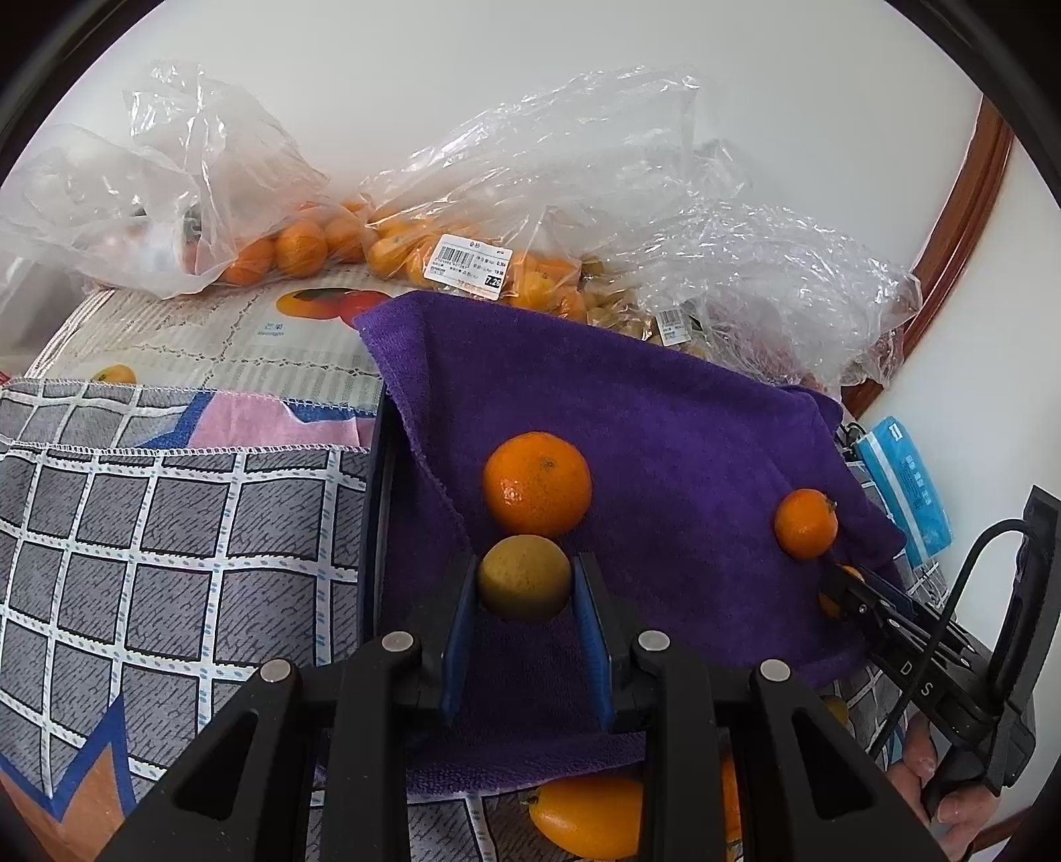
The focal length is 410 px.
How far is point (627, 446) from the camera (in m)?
0.215
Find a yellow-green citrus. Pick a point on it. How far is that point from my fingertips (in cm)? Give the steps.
Where the fingertips would meet: pixel (522, 567), depth ≈ 13.1 cm
Yellow-green citrus: pixel (524, 577), depth ≈ 10.3 cm
Ahead = object depth − fingertip depth = 10.3 − 13.1 = -2.8 cm
Right of the fingertips ≈ 0.1 cm
Down from the fingertips ≈ -0.4 cm
Straight-line distance = √(ahead² + right² + down²) = √((-2.8)² + 0.1² + (-0.4)²) = 2.8 cm
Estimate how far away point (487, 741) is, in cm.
10.4
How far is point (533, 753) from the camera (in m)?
0.082
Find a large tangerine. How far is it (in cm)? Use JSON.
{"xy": [536, 483], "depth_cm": 14.2}
